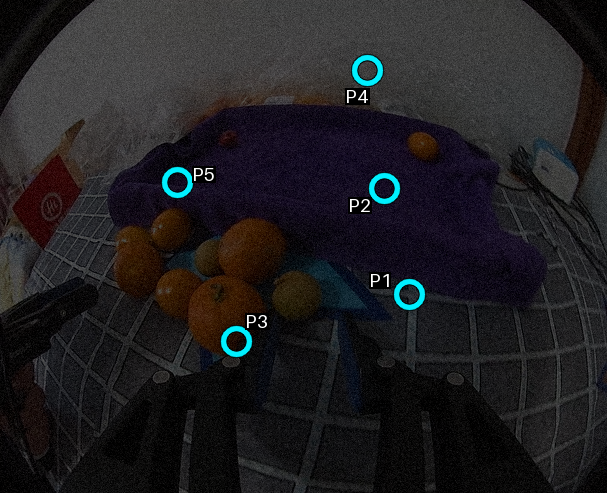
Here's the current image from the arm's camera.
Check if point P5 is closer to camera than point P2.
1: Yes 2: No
2
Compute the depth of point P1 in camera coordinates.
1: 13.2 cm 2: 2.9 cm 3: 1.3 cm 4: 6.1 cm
1
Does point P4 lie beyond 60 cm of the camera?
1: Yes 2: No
2
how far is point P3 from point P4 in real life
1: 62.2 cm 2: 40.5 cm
2
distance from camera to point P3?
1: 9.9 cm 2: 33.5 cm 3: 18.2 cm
1
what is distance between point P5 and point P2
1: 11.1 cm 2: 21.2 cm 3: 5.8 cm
2
